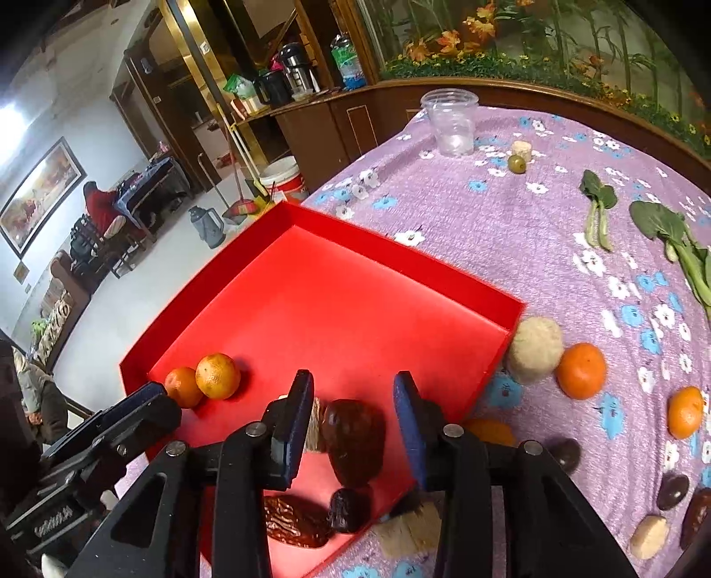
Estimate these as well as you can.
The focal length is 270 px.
Query: What distance is the surface at 285,178 from the camera at?
Result: Approx. 1633 mm
Query: how far behind the surface at 444,204, depth-wise, is the surface at 217,98?
Result: Approx. 1124 mm
Query: Which object, the surface at 377,295 or the surface at 356,77, has more distance to the camera?
Result: The surface at 356,77
Query: Which is nearest the camera out of the surface at 155,266 and the surface at 413,168?
Result: The surface at 413,168
